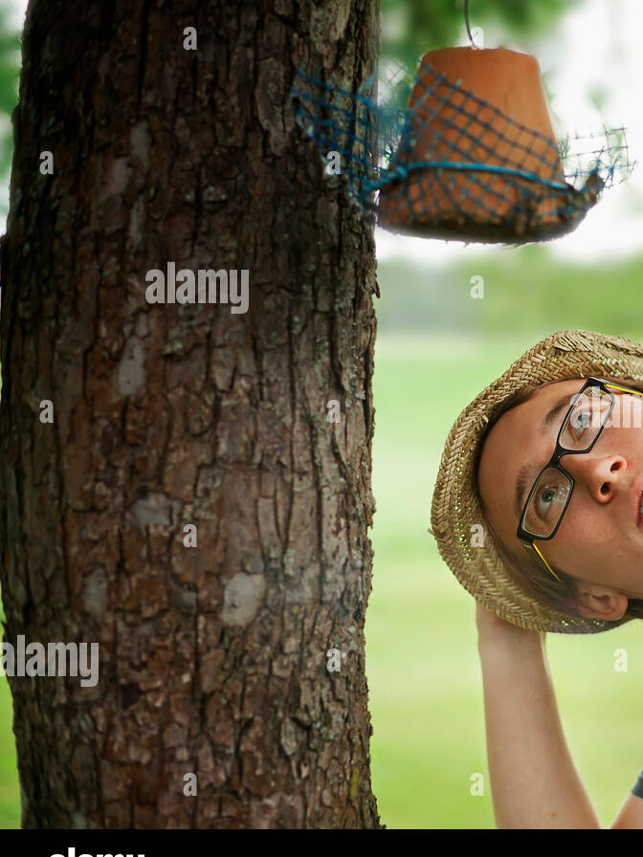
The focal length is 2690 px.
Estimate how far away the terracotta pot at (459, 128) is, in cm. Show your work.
Edges: (470, 46), (470, 242)
Real span ≈ 12.7 cm
Span in the image = 242 - 46 = 196 px
Depth = focal length × real span / span in the image = 2690 × 12.7 / 196 = 174.3 cm
